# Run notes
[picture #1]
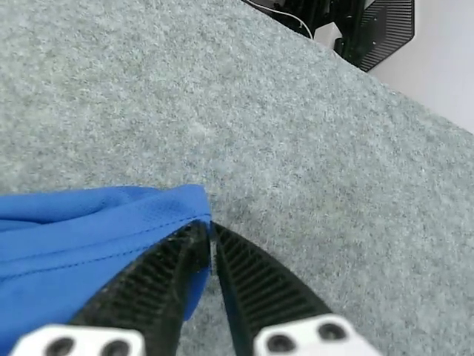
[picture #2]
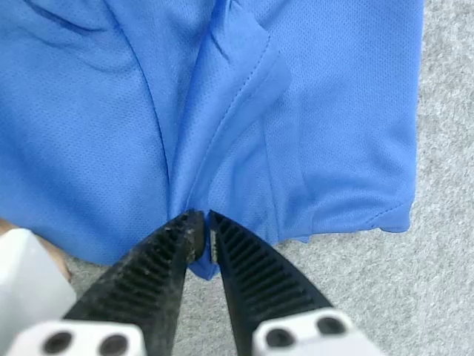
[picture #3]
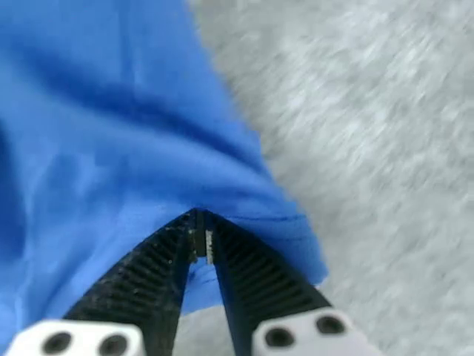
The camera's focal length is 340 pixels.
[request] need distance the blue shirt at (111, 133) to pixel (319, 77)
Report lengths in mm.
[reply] 74
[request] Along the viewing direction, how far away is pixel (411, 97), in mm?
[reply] 114
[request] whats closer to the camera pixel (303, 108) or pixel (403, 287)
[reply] pixel (303, 108)
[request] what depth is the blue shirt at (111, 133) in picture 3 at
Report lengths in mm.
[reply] 120
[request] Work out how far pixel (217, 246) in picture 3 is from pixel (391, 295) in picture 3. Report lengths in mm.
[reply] 90
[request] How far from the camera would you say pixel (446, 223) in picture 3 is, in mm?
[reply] 135
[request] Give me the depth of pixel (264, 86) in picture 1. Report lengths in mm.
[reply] 240
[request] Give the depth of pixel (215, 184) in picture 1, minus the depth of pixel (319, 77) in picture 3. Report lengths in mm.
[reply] 101
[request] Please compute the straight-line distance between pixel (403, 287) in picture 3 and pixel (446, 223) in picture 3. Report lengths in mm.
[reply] 34
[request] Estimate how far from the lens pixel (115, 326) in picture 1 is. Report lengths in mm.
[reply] 82
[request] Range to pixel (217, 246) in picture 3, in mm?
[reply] 110
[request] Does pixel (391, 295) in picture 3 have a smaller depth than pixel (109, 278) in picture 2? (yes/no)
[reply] No.
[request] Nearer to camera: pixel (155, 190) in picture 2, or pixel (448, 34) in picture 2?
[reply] pixel (155, 190) in picture 2
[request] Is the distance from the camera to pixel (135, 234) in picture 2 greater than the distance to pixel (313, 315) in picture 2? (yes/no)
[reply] Yes.
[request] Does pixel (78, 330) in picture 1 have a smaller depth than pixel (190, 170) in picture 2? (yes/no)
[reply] Yes.
